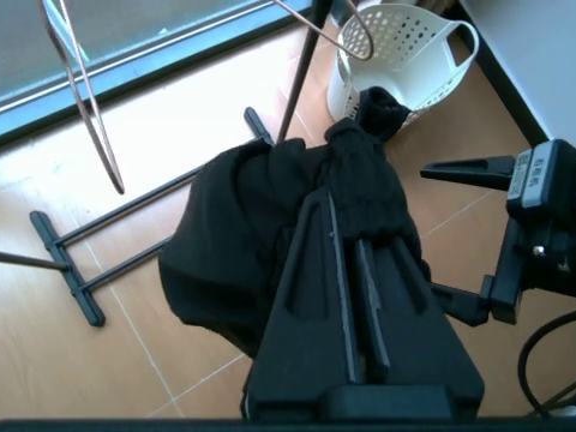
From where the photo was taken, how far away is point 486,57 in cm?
155.8

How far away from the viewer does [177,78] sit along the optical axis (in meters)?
1.38

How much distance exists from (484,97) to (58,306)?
1737 millimetres

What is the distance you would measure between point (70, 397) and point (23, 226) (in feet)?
1.76

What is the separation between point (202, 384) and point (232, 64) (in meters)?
1.09

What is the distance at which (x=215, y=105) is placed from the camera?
1.39 metres

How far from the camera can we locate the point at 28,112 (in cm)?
124.8

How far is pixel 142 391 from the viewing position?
3.971 feet

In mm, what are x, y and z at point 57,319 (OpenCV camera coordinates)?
(-694, 313, 1211)

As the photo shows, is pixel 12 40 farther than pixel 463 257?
No

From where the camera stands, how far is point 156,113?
1354mm

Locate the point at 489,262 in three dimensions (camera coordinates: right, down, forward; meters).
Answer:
(0.780, 0.180, 1.469)

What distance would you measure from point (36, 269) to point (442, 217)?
4.535 feet

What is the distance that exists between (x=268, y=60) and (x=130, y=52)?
1.531ft

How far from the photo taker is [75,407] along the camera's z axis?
117.9 cm

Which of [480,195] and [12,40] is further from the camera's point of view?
[480,195]

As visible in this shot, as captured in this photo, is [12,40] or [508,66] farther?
[508,66]

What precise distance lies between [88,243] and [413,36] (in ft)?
4.20

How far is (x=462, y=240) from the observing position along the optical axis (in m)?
1.46

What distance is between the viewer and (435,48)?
4.315 feet

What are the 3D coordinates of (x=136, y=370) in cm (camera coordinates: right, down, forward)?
(-46.3, 47.2, 121.7)
